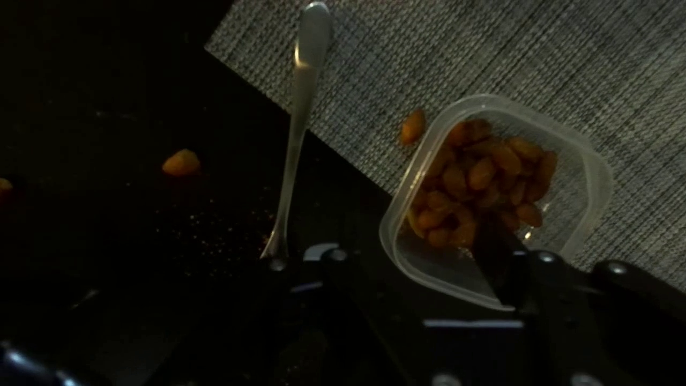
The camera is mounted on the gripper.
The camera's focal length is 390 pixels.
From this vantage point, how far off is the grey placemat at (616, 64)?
~0.187 metres
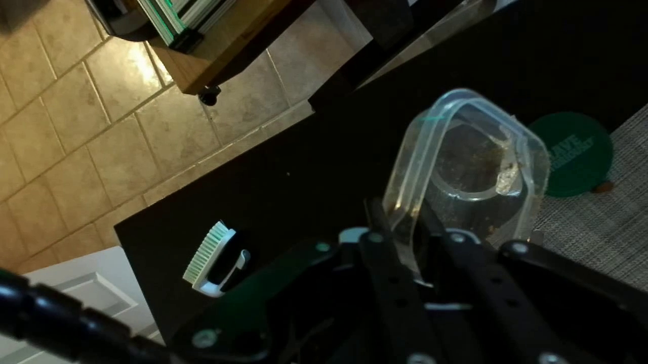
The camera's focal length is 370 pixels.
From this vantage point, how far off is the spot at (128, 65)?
~1.495 metres
